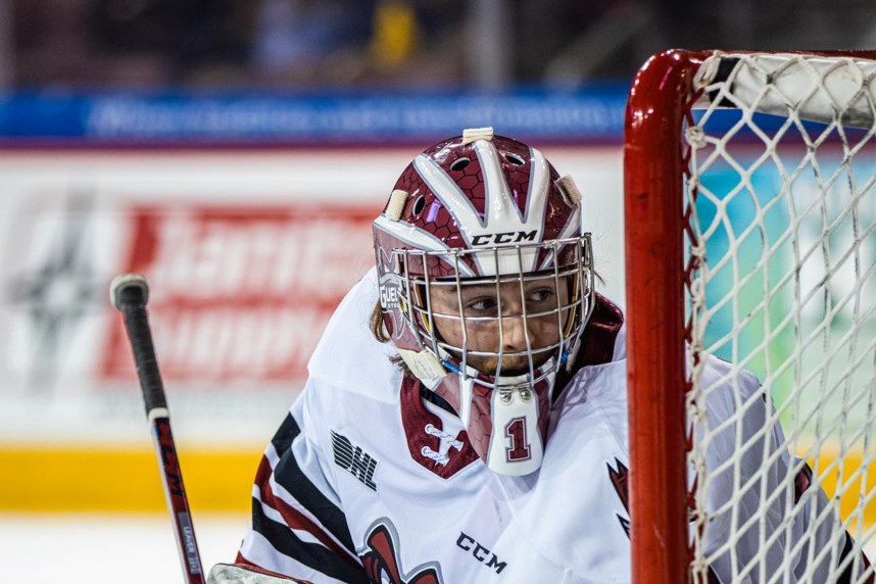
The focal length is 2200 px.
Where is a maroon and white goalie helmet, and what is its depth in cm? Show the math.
Location: (487, 285)
Edge pixels: (469, 132), (508, 475)
Span in pixels = sqrt((508 - 469)^2 + (475 - 132)^2) = 345 px
Physical span ≈ 34.8 cm
Distance = focal length * physical span / span in pixels = 2200 * 34.8 / 345 = 221.9 cm
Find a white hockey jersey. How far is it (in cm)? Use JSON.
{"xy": [474, 567], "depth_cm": 228.7}
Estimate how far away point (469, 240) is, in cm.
220.9
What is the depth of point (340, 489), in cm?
245.7
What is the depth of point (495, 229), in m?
2.20
